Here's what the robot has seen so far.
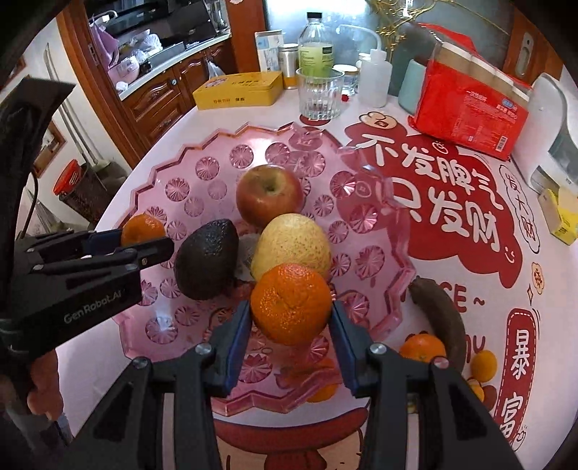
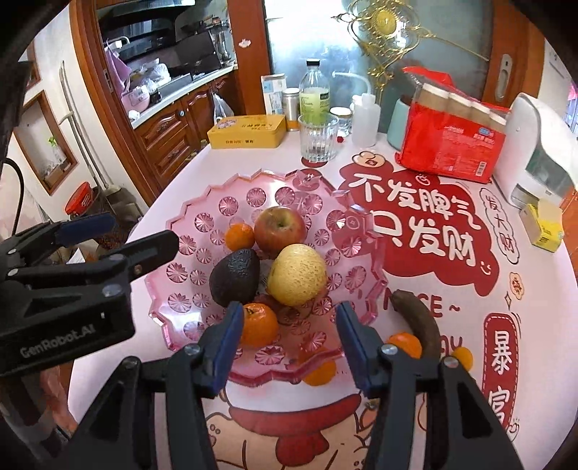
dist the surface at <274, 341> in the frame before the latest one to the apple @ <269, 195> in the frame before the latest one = 12.5 cm
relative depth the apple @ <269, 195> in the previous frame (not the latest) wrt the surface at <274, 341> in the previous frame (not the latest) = 8.2 cm
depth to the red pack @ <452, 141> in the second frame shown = 32.1 cm
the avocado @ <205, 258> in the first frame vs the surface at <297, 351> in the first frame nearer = the surface at <297, 351> in the first frame
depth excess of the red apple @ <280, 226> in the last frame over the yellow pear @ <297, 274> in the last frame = 4.7 cm
